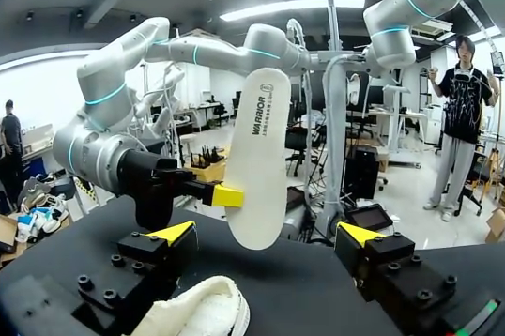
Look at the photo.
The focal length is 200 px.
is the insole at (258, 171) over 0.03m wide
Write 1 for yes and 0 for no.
1

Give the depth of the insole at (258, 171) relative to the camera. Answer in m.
Roughly 0.254m.

